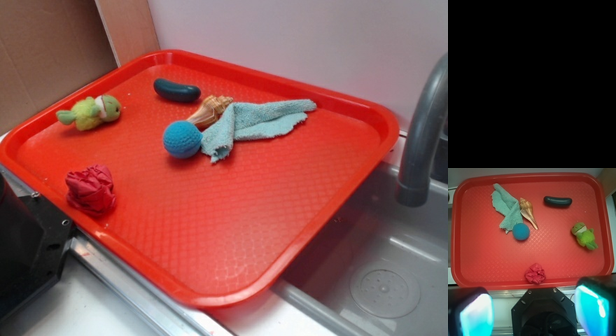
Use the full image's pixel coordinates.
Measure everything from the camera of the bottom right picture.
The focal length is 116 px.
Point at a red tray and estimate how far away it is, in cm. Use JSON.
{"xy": [481, 262], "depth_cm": 28.4}
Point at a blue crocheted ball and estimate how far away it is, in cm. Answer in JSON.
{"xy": [521, 232], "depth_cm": 26.3}
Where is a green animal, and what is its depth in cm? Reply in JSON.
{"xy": [583, 235], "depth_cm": 26.8}
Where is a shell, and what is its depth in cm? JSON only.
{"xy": [528, 213], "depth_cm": 27.8}
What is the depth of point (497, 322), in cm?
27.4
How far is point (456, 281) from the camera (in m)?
0.27
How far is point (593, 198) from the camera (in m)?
0.31
